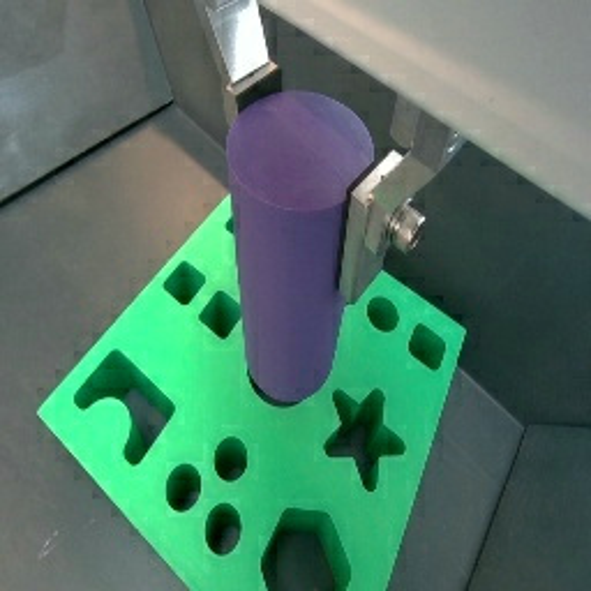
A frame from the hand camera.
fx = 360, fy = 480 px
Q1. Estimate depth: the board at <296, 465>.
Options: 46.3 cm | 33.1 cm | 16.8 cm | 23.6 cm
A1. 23.6 cm

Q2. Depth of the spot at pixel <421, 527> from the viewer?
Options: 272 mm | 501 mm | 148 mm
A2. 272 mm

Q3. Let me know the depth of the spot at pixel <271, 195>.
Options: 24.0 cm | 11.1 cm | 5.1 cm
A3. 11.1 cm

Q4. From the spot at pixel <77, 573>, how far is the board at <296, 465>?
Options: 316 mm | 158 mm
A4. 158 mm

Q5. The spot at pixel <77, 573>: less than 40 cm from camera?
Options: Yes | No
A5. Yes

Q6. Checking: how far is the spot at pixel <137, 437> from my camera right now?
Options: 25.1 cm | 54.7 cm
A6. 25.1 cm

